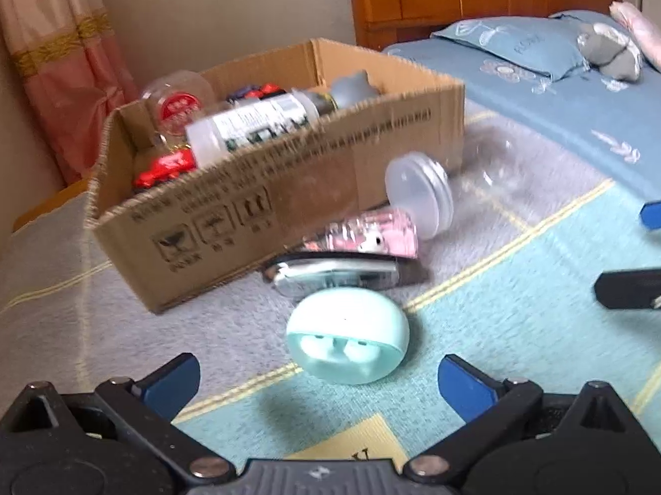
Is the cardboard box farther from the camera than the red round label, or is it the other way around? The red round label is deeper.
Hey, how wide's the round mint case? About 5.8 centimeters across.
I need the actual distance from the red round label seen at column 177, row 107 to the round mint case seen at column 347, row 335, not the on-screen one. Roughly 27.2 centimeters.
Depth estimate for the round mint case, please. The camera is 16.8 centimeters from the round mint case.
